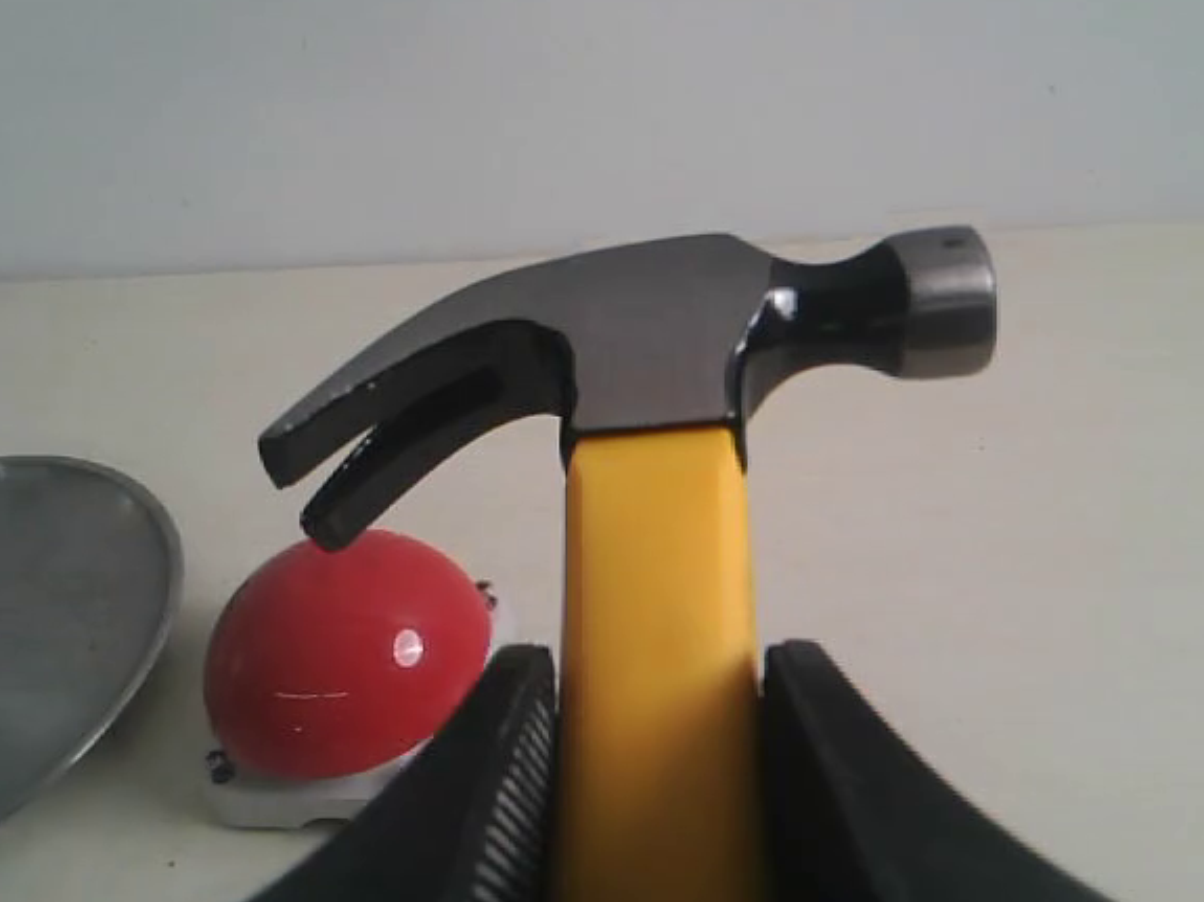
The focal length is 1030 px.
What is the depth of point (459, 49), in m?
0.517
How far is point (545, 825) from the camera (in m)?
0.103
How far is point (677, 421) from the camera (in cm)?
11.1
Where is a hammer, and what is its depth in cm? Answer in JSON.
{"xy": [654, 344], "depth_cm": 11.9}
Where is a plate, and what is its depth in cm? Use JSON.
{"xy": [80, 549], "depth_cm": 44.1}
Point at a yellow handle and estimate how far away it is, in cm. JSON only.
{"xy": [658, 867], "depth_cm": 8.9}
